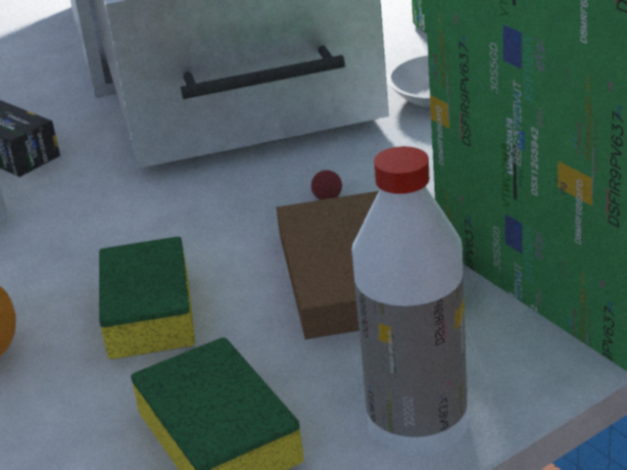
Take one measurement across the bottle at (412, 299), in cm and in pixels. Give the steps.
Actual span ~ 6.1 cm
Endpoints: (357, 302), (463, 298)
Span in pixels = sqrt((463 - 357)**2 + (302 - 298)**2) = 106 px
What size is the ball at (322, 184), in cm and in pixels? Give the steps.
Actual span ~ 2.4 cm
Endpoints: (311, 186), (341, 182)
Span in pixels = sqrt((341 - 311)**2 + (186 - 182)**2) = 30 px
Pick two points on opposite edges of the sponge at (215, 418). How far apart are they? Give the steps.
Actual span ~ 7.9 cm
Endpoints: (159, 441), (275, 394)
Span in pixels = sqrt((275 - 159)**2 + (441 - 394)**2) = 125 px
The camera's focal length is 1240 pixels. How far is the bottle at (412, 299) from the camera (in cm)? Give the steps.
Distance = focal length * actual span / span in pixels = 1240 * 6.1 / 106 = 71.4 cm
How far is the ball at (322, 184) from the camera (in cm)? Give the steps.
Distance = focal length * actual span / span in pixels = 1240 * 2.4 / 30 = 99.2 cm
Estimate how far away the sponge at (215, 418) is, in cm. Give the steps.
Distance = focal length * actual span / span in pixels = 1240 * 7.9 / 125 = 78.4 cm
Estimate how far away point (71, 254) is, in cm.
97.7
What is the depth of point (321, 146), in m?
1.088
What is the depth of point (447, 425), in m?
0.740
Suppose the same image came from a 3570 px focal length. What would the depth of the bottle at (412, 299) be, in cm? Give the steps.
Distance = focal length * actual span / span in pixels = 3570 * 6.1 / 106 = 205.4 cm
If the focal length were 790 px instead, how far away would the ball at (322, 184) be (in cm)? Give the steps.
Distance = focal length * actual span / span in pixels = 790 * 2.4 / 30 = 63.2 cm
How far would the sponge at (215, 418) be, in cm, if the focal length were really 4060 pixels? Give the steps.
Distance = focal length * actual span / span in pixels = 4060 * 7.9 / 125 = 256.6 cm
